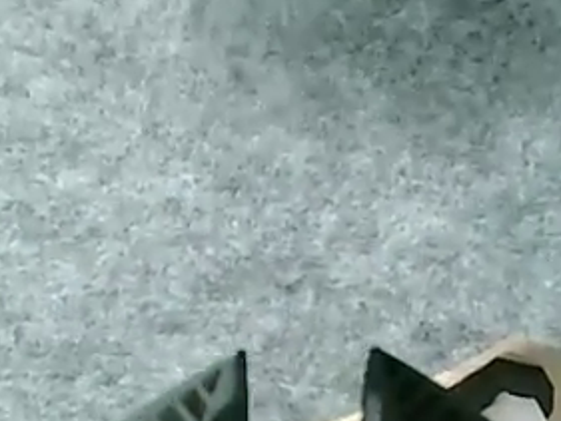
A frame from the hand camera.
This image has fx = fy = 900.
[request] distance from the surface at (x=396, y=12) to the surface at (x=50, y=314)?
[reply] Around 8.9 centimetres.
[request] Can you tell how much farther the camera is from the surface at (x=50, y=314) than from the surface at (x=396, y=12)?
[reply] Around 2.5 centimetres.
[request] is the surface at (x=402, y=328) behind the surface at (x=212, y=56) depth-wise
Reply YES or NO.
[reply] YES.
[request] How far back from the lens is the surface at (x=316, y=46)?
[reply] Around 15.7 centimetres.
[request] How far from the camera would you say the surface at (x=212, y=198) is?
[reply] Around 17.1 centimetres.
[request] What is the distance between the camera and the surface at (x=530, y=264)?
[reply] Around 18.0 centimetres.
